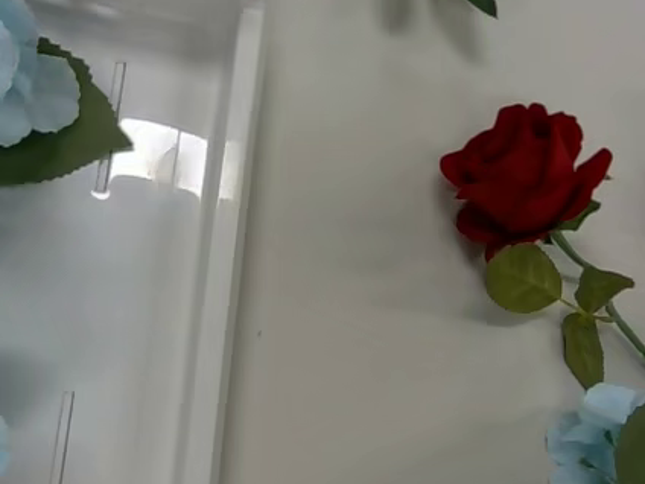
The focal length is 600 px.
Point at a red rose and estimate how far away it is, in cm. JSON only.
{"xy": [525, 175], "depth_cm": 32.7}
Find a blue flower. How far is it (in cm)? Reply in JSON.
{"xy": [29, 90], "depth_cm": 26.8}
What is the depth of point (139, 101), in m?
0.322
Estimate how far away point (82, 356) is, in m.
0.295
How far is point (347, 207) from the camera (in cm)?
36.0
